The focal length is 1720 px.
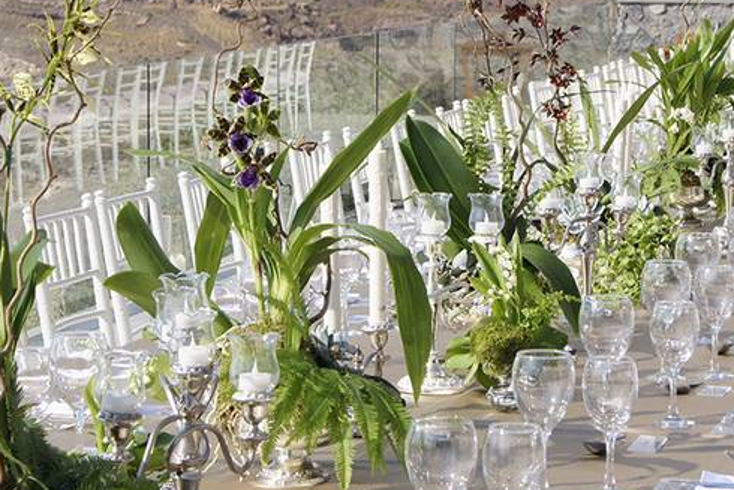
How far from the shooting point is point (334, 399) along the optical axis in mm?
2316

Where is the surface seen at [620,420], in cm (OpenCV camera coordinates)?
(33, 23, 221)

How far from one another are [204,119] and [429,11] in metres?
43.6

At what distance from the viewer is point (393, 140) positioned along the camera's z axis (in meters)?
6.46

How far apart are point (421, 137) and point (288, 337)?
0.85 m

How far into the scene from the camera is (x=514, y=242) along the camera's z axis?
2968mm

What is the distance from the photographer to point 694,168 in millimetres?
4549

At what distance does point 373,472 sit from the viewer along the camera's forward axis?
2.39m

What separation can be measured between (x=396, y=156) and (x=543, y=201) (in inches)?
108

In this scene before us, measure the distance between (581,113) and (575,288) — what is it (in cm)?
332

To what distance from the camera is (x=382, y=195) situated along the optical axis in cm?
301

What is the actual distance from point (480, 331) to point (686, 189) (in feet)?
6.25

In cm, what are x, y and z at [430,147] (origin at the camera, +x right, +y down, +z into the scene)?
(12, -18, 321)

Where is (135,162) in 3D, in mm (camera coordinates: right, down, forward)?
(-1324, -473, 9921)

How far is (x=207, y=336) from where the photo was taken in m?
2.22

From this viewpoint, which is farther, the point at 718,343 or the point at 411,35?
the point at 411,35

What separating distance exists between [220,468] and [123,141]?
7.25m

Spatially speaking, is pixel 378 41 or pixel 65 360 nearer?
pixel 65 360

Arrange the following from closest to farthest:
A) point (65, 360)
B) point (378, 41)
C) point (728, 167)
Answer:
point (65, 360) → point (728, 167) → point (378, 41)

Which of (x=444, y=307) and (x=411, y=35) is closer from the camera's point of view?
(x=444, y=307)

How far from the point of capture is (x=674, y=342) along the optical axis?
2.51 metres

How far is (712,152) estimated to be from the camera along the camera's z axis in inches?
174

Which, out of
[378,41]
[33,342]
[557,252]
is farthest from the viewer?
[378,41]
